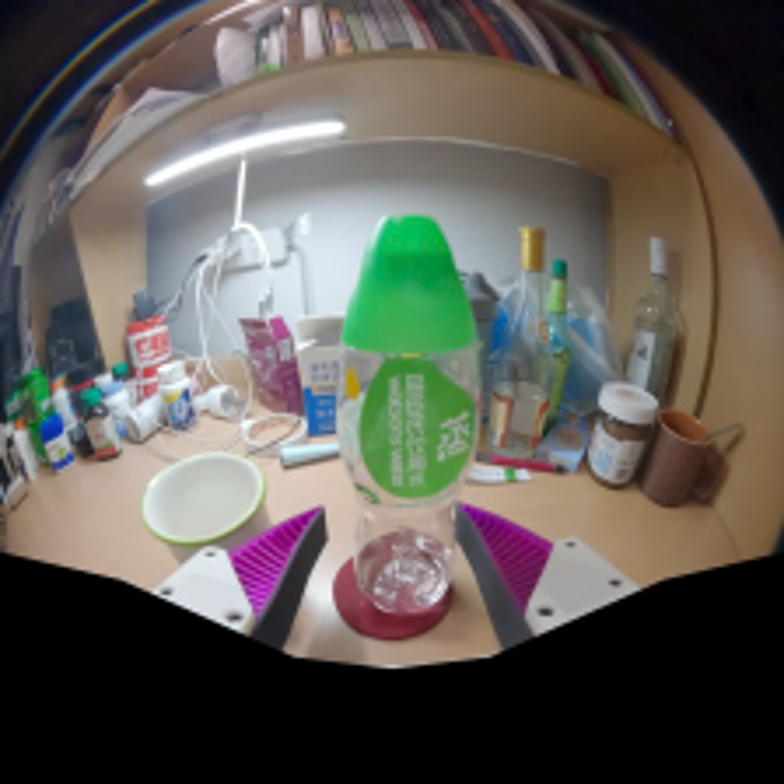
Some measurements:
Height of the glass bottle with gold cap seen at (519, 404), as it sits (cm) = 26
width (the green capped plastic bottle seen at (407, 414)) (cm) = 6
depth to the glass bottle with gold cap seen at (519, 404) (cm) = 33
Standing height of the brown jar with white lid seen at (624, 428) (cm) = 10
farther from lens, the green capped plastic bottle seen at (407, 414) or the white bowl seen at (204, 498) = white bowl
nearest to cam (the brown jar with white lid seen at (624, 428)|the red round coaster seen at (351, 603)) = red round coaster
